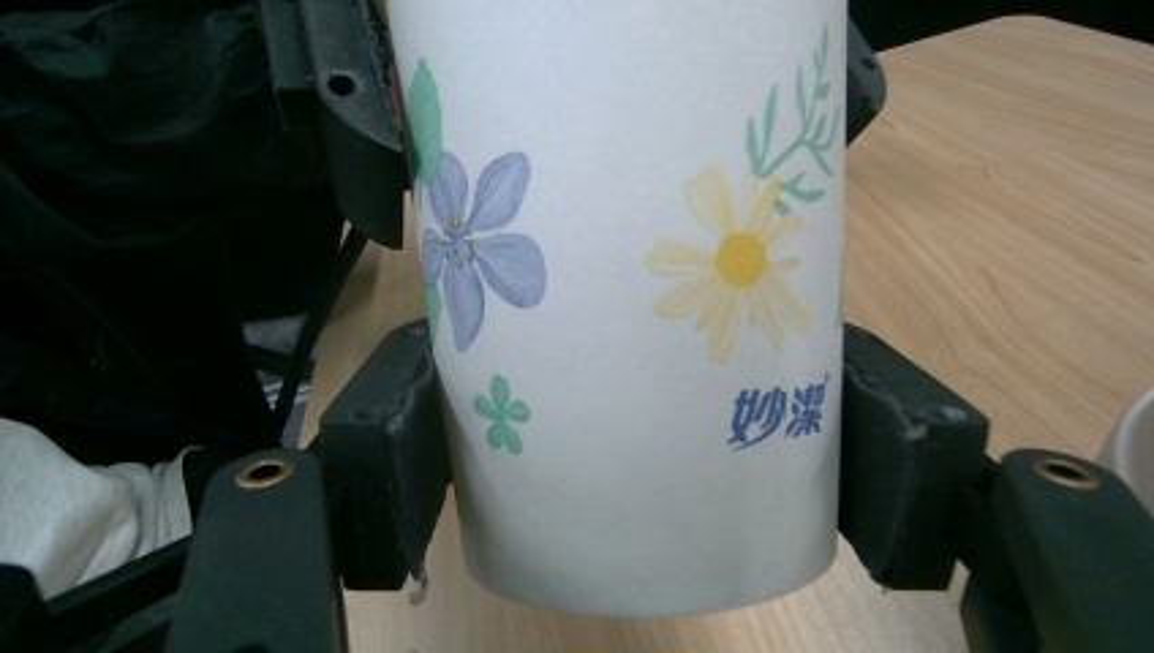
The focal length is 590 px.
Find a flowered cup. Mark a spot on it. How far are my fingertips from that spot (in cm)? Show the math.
Where the fingertips would meet: at (622, 360), depth ≈ 11.2 cm
Flowered cup: at (627, 126), depth ≈ 5.9 cm
Ahead = object depth - fingertip depth = 5.9 - 11.2 = -5.3 cm
Right of the fingertips ≈ -0.4 cm
Down from the fingertips ≈ -2.7 cm
Straight-line distance = sqrt(ahead^2 + right^2 + down^2) = sqrt((-5.3)^2 + (-0.4)^2 + (-2.7)^2) = 6.0 cm
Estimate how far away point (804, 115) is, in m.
0.064
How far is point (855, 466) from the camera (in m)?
0.077
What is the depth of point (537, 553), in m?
0.072
